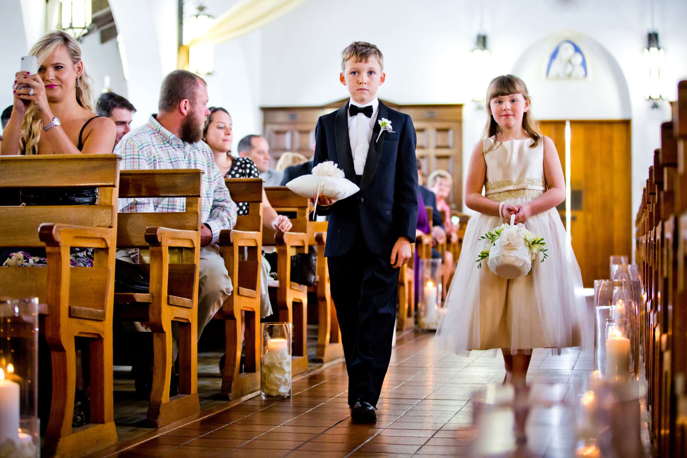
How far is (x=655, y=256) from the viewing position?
2803 mm

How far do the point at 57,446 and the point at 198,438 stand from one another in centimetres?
53

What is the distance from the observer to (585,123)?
12.1m

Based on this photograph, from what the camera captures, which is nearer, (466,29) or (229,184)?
(229,184)

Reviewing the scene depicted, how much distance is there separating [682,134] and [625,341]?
185cm

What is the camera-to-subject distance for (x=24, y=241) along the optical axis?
8.66 feet

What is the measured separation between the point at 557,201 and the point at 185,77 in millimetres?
1846

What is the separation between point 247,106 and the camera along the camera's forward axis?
12062 millimetres

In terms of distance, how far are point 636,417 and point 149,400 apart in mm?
1958

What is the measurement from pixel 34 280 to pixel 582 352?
374 centimetres

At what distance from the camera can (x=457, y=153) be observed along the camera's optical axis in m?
11.9

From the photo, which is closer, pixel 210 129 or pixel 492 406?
pixel 492 406

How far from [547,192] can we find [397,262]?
2.75ft

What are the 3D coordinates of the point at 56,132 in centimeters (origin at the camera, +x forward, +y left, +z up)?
(305, 113, 38)

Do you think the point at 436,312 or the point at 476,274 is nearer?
the point at 476,274

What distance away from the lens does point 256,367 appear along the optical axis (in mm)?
3918

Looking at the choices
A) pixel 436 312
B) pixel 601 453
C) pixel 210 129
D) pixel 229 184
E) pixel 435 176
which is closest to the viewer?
pixel 601 453

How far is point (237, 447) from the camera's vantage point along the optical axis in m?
2.59

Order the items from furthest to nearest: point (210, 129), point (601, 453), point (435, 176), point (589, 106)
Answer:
1. point (589, 106)
2. point (435, 176)
3. point (210, 129)
4. point (601, 453)

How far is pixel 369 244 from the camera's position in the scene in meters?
3.01

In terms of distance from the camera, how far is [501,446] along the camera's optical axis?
2.50m

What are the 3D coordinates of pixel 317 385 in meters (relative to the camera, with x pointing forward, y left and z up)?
(3.92, 0.13, -0.79)

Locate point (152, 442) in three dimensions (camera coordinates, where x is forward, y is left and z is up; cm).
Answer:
(267, 66, -74)
